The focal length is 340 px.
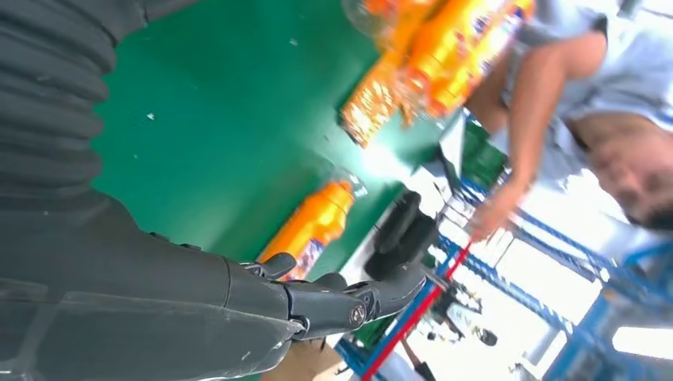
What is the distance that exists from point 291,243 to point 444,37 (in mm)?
354

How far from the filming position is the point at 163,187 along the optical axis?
0.331 meters

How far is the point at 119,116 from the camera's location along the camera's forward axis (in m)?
0.265

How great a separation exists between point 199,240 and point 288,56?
23.5 cm

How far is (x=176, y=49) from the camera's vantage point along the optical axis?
0.270 metres

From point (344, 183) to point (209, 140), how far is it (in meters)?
0.234

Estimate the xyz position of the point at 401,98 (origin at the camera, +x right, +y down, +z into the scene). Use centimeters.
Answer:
(11.2, -16.6, 58.3)

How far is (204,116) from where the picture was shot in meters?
0.321

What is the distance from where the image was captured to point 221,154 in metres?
0.361

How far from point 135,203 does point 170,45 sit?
0.147 meters

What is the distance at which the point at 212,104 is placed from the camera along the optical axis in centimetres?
32.1

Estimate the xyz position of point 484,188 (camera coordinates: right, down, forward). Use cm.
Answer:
(108.7, -4.7, 248.5)

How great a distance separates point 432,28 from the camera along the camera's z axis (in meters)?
0.467

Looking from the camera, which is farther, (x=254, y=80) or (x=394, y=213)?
(x=394, y=213)

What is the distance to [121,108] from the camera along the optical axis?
0.263 m

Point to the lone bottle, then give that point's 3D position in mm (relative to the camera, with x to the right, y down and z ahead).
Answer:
(305,230), at (-42, 51, 492)

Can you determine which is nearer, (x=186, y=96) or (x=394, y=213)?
(x=186, y=96)
